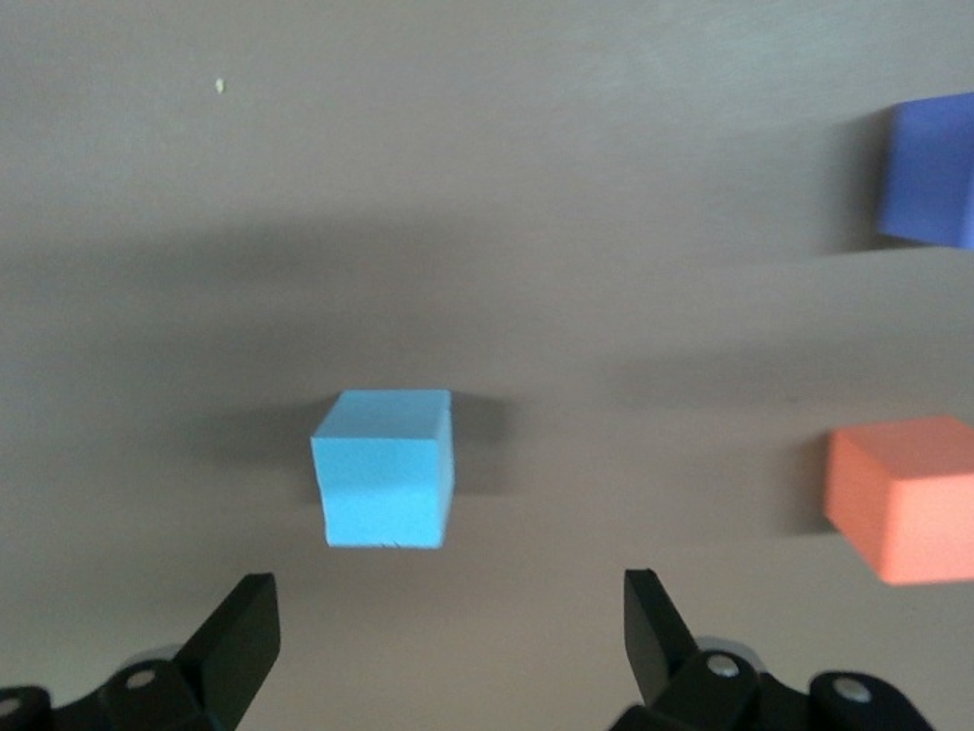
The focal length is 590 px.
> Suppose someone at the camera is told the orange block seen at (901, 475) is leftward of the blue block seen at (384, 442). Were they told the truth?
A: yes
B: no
B: no
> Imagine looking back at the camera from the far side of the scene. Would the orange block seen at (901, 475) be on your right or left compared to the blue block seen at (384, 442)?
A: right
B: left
B: left
